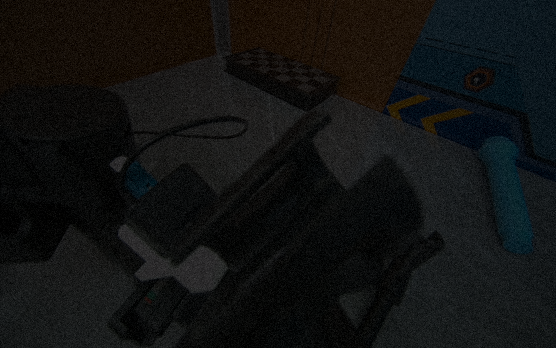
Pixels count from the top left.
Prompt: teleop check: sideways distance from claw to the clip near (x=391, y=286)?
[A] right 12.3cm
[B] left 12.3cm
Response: [A]

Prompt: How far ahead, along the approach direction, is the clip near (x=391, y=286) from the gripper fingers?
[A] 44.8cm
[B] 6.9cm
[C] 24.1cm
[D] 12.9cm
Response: [B]

